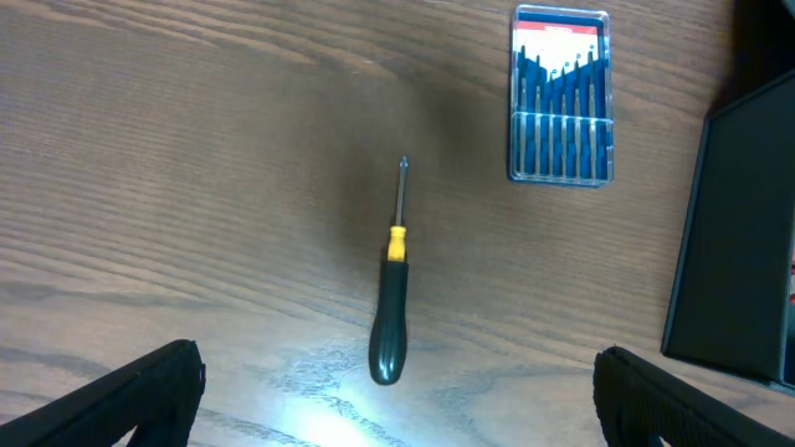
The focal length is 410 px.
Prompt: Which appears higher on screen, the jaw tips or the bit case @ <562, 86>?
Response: The bit case @ <562, 86> is higher in the shot.

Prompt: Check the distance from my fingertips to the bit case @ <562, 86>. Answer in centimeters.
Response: Around 26.7 cm to the bit case @ <562, 86>.

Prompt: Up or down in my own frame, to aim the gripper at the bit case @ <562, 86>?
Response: You'd move up.

